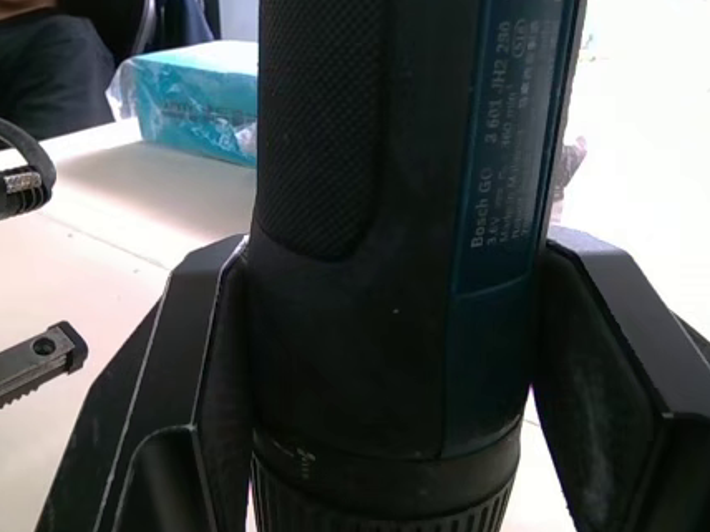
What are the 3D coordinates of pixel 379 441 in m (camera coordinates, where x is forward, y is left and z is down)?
(0.078, -0.003, 0.020)

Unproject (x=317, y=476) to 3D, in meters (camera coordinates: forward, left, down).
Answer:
(0.081, 0.005, 0.026)

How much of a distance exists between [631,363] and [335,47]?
0.042 metres

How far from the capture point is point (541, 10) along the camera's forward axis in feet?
0.204

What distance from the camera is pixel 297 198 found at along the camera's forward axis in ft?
0.231

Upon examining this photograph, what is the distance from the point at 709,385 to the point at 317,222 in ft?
0.135

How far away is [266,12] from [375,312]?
0.034 m

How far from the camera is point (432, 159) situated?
6.4cm

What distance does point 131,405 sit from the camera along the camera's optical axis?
0.202 feet

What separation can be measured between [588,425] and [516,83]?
0.036m

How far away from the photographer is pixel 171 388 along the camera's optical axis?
6.3 cm

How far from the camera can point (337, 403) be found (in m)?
0.077

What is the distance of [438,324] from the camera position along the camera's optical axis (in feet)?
0.233

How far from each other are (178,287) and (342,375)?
22mm

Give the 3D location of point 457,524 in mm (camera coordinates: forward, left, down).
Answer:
(84, -13, 32)

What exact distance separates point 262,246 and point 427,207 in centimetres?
2.1

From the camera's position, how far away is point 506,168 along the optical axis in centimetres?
6.7

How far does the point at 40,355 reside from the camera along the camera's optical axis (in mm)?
181
